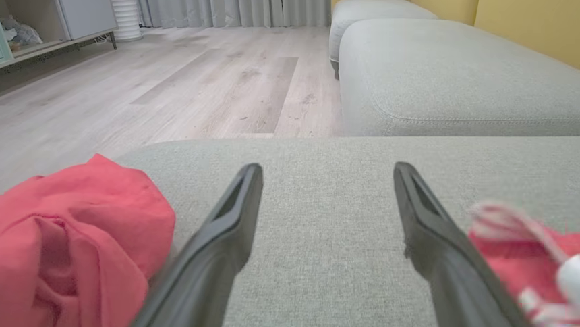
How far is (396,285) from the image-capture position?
8.25 inches

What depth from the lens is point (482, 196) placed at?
0.897 ft

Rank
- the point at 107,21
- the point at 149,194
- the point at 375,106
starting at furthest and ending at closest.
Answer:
1. the point at 107,21
2. the point at 375,106
3. the point at 149,194

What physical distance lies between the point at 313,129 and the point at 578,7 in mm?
901

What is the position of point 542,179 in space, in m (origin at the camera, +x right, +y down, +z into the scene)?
(0.241, 0.016, 0.287)

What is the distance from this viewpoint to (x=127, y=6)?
2.835 metres

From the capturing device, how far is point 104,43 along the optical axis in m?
2.955

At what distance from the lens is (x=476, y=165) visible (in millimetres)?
324

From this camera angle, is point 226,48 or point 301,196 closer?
point 301,196

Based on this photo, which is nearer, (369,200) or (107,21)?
(369,200)

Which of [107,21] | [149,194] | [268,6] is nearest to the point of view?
[149,194]

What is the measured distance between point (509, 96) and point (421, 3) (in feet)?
6.324

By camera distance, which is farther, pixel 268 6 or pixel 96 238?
pixel 268 6

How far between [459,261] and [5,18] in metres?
2.774

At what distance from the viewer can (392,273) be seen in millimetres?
217

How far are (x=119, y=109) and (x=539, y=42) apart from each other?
5.572ft

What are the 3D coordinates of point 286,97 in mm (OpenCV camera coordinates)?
(-11, -324, 1620)

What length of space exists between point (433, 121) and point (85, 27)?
8.444 feet

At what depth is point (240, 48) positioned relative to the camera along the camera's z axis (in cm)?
260.5

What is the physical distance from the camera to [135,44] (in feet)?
9.457

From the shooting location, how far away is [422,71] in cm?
67.1

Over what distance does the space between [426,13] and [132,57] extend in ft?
6.713

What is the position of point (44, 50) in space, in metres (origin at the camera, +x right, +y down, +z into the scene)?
(-1.430, -0.664, 2.024)
